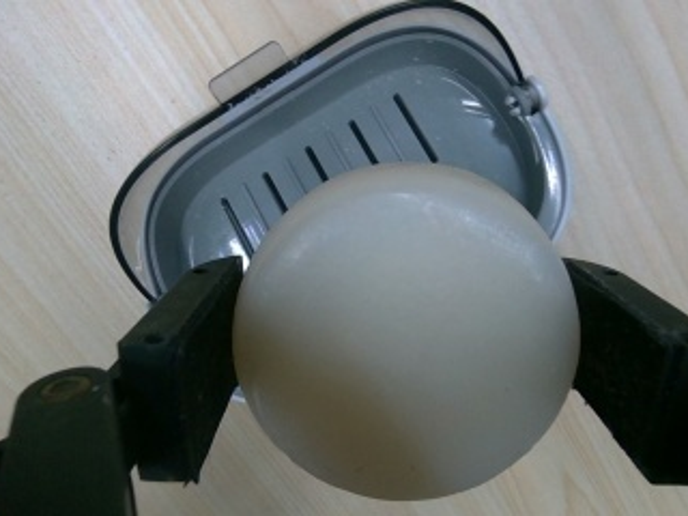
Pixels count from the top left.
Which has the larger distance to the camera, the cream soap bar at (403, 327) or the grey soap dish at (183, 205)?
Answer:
the grey soap dish
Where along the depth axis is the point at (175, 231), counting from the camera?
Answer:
17.8 cm
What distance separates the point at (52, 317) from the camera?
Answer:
19.5 cm
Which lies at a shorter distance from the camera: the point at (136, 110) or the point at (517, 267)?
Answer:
the point at (517, 267)
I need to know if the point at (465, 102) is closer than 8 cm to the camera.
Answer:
no
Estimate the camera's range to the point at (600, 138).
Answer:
17.5 cm
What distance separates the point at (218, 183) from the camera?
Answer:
17.7 cm
